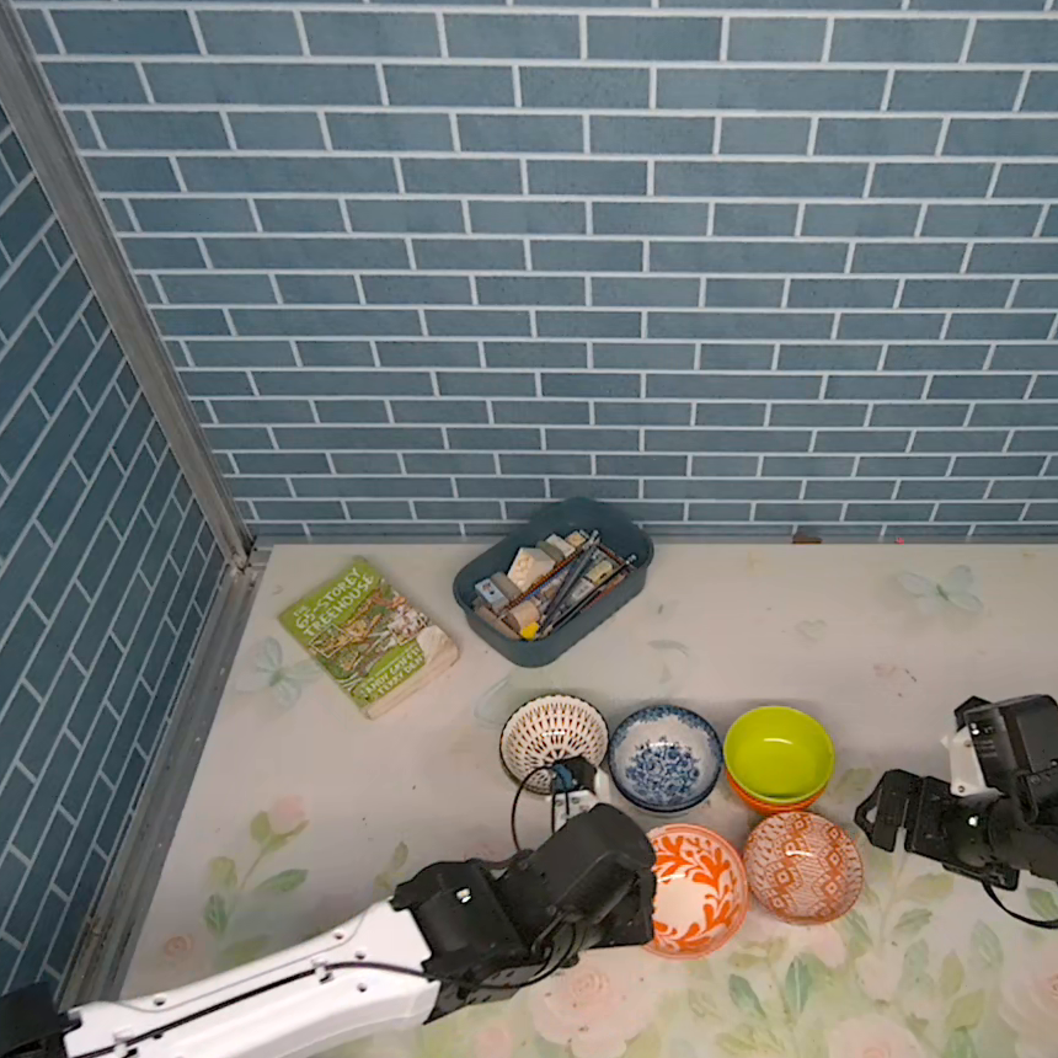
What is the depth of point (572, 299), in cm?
99.7
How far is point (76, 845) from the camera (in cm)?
91.4
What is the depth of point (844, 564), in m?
1.221
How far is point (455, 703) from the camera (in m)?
1.070
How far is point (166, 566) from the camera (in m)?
1.098
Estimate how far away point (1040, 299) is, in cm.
100.2
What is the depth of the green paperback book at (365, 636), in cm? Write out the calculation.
Edges: (326, 670), (404, 603)
Real size ~ 12.2 cm
Apparent size = sqrt((404 - 326)**2 + (670 - 603)**2) = 103 px
Focal length ~ 910 px
Depth = focal length * real size / apparent size = 910 * 12.2 / 103 = 107.8 cm
